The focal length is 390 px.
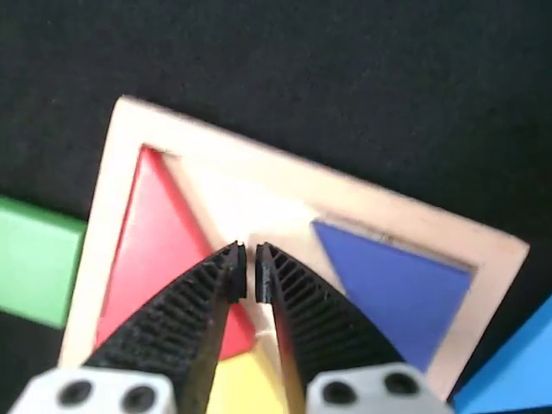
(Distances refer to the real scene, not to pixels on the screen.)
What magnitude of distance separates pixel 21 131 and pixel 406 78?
11.9cm

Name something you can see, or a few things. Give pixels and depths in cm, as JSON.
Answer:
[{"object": "red triangle", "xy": [155, 232], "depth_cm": 12.6}, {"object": "wooden tray", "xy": [284, 177], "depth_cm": 11.8}, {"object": "green square", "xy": [34, 267], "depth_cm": 13.1}]

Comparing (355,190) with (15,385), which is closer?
(355,190)

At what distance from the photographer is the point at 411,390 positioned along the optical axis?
0.07m

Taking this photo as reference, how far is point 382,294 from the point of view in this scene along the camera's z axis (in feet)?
0.40

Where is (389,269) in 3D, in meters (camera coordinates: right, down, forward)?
(0.036, 0.021, 0.120)

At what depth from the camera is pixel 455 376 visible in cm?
12.6

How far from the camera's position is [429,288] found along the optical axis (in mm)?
120

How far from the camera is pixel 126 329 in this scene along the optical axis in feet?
0.30

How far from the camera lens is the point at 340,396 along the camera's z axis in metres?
0.08

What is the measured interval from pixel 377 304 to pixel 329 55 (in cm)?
7.7

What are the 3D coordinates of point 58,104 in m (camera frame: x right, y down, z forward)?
(-0.066, -0.030, 0.122)

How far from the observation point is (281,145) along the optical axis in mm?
118

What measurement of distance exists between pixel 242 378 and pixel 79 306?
61mm

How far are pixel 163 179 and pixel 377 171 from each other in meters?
0.07

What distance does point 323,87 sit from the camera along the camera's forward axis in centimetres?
11.2

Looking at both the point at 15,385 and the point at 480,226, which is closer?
the point at 480,226

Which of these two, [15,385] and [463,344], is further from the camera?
[15,385]
